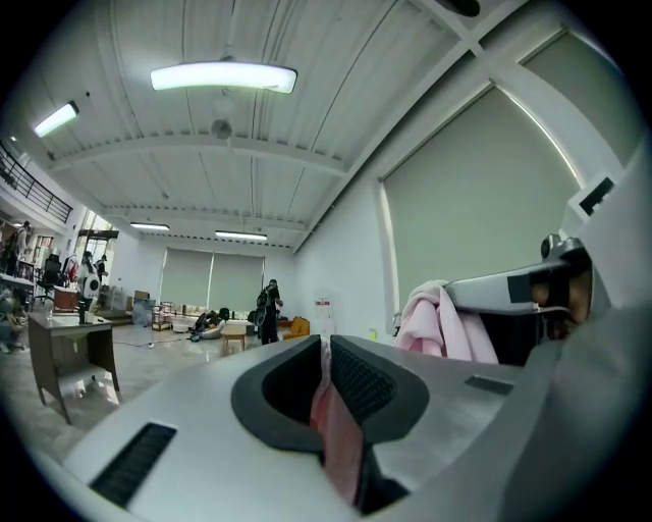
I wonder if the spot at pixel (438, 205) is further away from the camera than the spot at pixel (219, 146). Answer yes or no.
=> No.
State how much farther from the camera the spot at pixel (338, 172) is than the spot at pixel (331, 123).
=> Around 0.49 m.
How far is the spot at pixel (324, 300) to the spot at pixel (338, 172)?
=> Around 1.80 m.
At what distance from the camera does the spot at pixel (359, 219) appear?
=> Around 1.91 m.
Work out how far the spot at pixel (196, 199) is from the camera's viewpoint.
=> Around 2.38 m.
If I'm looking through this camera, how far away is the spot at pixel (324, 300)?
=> Around 2.28 m.
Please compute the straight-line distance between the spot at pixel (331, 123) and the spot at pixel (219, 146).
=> Around 1.25 m.
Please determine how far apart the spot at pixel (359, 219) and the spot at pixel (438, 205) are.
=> Around 0.99 m.
